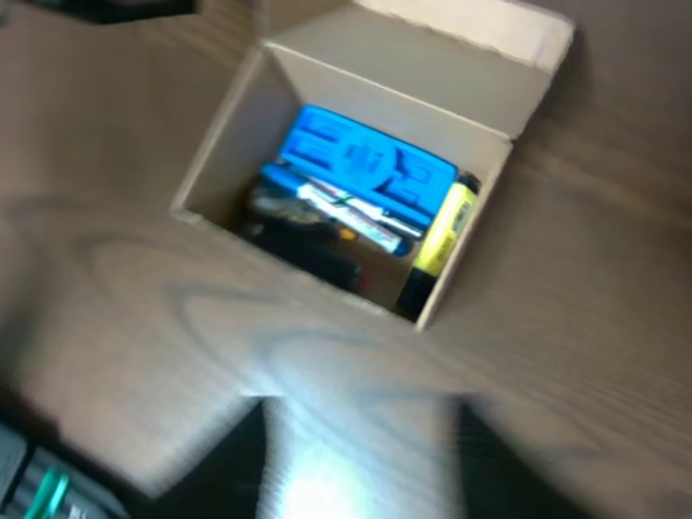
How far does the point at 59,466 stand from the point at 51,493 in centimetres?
2.1

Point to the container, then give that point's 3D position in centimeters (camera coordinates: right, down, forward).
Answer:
[228,150], at (-8.7, -8.1, 35.2)

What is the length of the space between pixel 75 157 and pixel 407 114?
1.126 feet

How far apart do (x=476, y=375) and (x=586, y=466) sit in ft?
0.336

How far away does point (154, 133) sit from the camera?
0.458 meters

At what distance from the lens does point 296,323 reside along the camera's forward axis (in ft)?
1.324

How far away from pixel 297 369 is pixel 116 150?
28.0 centimetres

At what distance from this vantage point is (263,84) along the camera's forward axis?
352mm

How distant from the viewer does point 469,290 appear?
37.9 cm

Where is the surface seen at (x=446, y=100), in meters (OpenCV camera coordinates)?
(0.067, -0.107, 0.310)

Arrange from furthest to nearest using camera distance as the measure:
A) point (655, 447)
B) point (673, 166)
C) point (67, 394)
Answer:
point (67, 394), point (673, 166), point (655, 447)

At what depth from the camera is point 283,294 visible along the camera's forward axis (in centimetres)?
41.0

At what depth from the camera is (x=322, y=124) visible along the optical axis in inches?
16.00

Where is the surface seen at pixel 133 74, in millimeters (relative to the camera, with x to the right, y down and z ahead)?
(-213, -186, 472)

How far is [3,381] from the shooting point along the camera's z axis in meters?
0.454

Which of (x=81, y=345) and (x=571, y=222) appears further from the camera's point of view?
(x=81, y=345)

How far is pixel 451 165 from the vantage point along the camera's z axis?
376 mm

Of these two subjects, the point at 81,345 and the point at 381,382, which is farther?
the point at 81,345
